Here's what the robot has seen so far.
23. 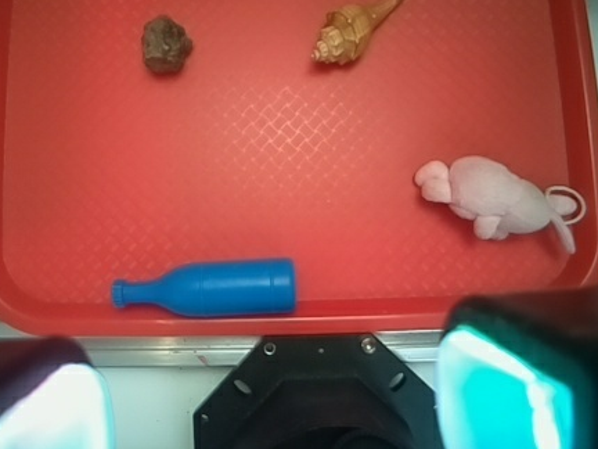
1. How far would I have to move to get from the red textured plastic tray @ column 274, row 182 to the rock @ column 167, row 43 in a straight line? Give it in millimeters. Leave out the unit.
110
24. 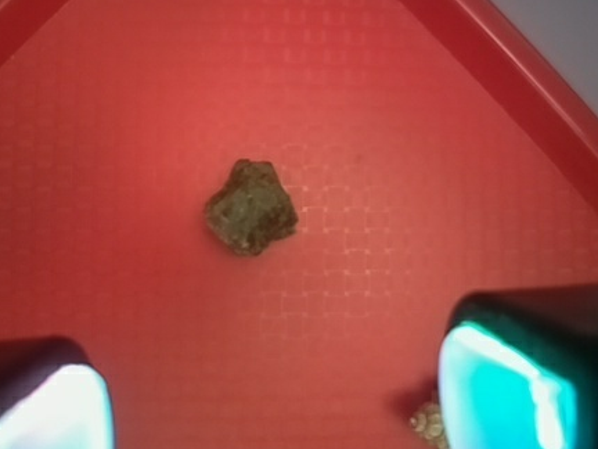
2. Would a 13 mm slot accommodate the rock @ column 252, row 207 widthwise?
no
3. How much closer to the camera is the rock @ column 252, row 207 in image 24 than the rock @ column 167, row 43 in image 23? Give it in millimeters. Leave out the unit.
123
